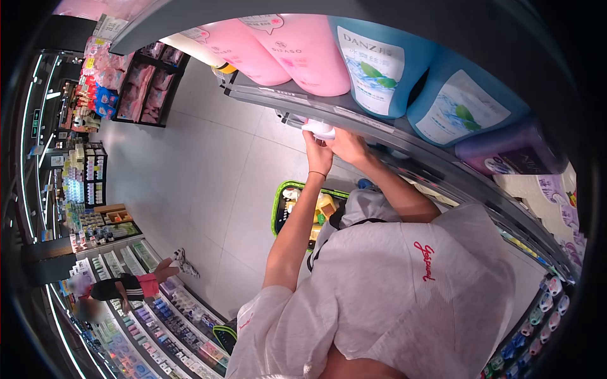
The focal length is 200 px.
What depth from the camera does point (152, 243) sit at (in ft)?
7.928

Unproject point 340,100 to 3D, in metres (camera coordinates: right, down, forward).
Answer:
(0.079, -0.153, 0.310)

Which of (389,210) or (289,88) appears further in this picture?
(389,210)

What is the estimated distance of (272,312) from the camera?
26.2cm

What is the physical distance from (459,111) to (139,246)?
3.434 m

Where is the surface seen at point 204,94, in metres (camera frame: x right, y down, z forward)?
(-0.998, -1.035, 1.814)

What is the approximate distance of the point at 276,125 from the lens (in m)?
1.569

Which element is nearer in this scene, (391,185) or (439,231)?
(439,231)

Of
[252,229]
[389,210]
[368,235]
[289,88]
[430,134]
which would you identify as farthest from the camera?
[252,229]

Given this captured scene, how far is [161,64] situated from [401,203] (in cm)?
292.7

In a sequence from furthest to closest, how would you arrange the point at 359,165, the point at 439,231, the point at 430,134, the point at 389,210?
the point at 389,210
the point at 359,165
the point at 430,134
the point at 439,231

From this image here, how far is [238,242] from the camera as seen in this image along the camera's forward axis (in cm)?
174.6

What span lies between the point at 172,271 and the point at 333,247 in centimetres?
222.6

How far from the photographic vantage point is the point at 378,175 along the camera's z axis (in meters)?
0.374

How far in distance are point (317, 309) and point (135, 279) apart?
206.1 centimetres

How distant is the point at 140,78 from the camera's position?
4.763ft

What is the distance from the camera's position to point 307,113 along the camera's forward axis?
1.108ft

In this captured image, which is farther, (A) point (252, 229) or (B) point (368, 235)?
(A) point (252, 229)

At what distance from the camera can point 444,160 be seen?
250mm

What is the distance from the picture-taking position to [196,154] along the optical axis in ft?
6.380

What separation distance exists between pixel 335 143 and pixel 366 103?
0.170 m

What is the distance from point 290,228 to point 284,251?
0.168ft

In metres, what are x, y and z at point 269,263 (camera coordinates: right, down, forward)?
(-0.052, 0.155, 0.378)
